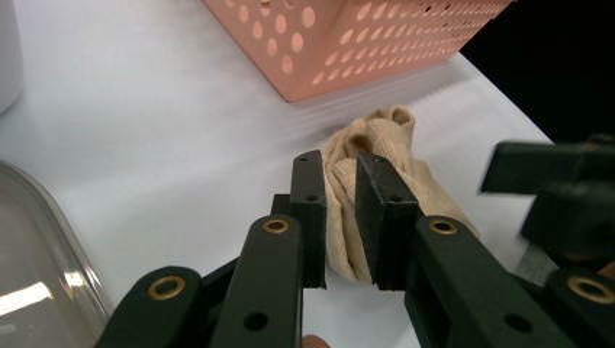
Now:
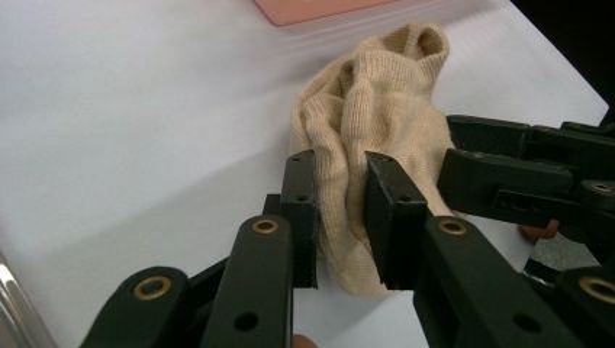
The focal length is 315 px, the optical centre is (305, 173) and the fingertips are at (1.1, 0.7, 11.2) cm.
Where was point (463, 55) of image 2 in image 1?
[441, 121]
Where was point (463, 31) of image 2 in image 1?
[440, 100]
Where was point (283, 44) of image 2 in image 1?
[294, 116]
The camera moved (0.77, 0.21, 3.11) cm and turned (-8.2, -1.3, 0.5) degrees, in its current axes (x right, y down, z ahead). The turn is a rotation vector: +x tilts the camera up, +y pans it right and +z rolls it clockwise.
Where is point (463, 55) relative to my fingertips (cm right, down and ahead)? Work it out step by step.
In image 1: (441, 121)
Lens distortion: small
Corrected for the turn = (441, 121) rotated by (8.2, 1.3, -0.5) degrees = (454, 71)
Parallax in y = 71 - 55 = 16 px
Pixels from centre = 71 - 173 = -102 px
Depth = (focal length * move down - pixels from centre * move ahead) / parallax = (315 * 0.21 - (-102) * 3.11) / 16 = (66.15 - (-317.22)) / 16 = 383.37 / 16 = 24.0 cm
Right of the camera = (x - centre x) * depth / focal length = (463 - 305) * 24.0 / 315 = 12.0 cm
Down from the camera = (y - centre y) * depth / focal length = (55 - 173) * 24.0 / 315 = -9.0 cm
From the fingertips = (right, down, depth) - fingertips = (12.0, -9.0, 24.0) - (1.1, 0.7, 11.2) = (10.9, -9.7, 12.8) cm
Between the fingers? no
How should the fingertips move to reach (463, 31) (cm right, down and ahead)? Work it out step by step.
In image 1: (440, 100)
Lens distortion: small, but there's too little parallax to triangulate reliably
Depth by eye ≈ 25.6 cm
Right of the camera ≈ 13.0 cm
Down from the camera ≈ -11.7 cm
From the fingertips = (right, down, depth) - fingertips = (13.0, -11.7, 25.6) - (1.1, 0.7, 11.2) = (11.9, -12.4, 14.4) cm
Between the fingers? no
